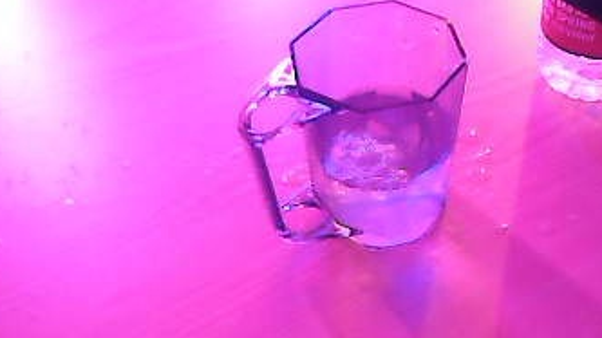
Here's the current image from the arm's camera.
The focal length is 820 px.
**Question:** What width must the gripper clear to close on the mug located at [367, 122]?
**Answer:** 9.8 centimetres.

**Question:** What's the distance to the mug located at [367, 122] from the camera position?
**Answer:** 35.5 centimetres.

